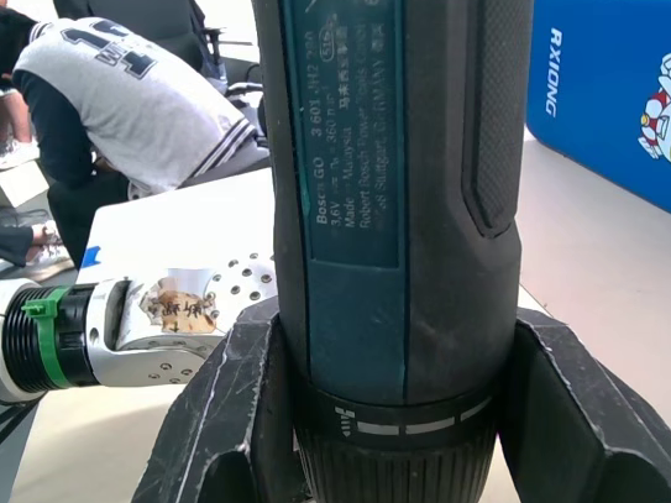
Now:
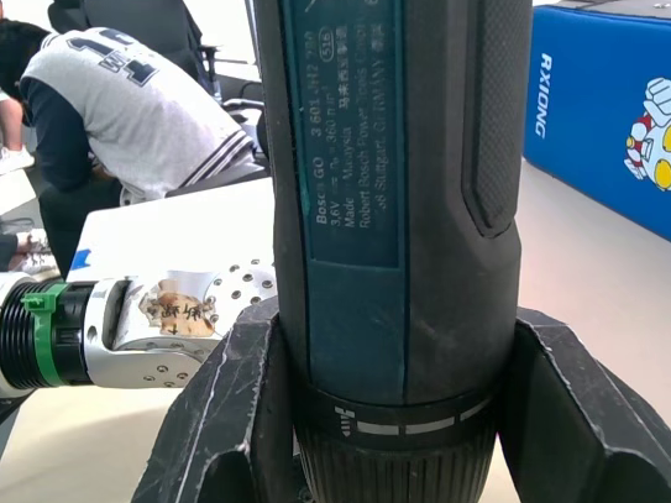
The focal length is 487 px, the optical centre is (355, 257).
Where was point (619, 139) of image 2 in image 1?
[633, 116]
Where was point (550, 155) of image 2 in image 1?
[561, 133]
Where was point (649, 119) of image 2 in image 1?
[664, 95]
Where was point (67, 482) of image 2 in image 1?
[81, 480]
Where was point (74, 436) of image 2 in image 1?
[87, 434]
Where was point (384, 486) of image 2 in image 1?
on the gripper
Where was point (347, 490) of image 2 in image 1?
on the gripper
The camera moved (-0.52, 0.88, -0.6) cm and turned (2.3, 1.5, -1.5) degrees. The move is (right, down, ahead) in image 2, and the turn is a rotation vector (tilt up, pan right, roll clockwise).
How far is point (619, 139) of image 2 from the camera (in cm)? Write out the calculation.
In image 1: (633, 116)
Lens distortion: small
With the camera's turn undone = (633, 116) rotated by (-2.3, -1.5, 1.5) degrees = (617, 146)
Shift in y = 146 - 139 = 7 px, too small to triangulate
Estimated depth ~ 50.5 cm
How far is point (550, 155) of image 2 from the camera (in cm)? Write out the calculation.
In image 1: (561, 133)
Lens distortion: small
With the camera's turn undone = (561, 133) rotated by (-2.3, -1.5, 1.5) degrees = (547, 160)
Shift in y = 160 - 155 = 5 px, too small to triangulate
Estimated depth ~ 60.9 cm
